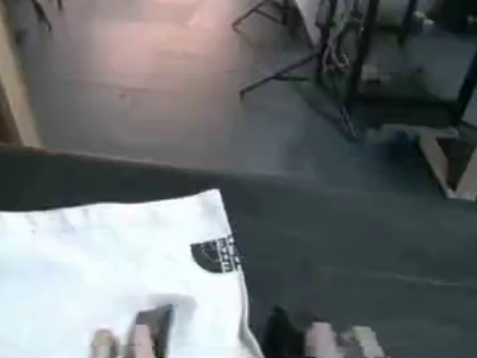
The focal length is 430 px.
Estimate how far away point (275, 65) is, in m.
2.287
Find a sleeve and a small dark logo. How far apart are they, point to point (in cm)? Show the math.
Sleeve: at (70, 283), depth ~ 21.9 cm
Small dark logo: at (214, 255), depth ~ 23.6 cm
Difference in the image plane ~ 7.5 cm
Depth difference = 23.6 - 21.9 = 1.7 cm
Distance = sqrt(difference in the image plane**2 + depth difference**2) = sqrt(7.5**2 + 1.7**2) = 7.7 cm
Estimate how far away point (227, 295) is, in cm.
21.6
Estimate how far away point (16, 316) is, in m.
0.202
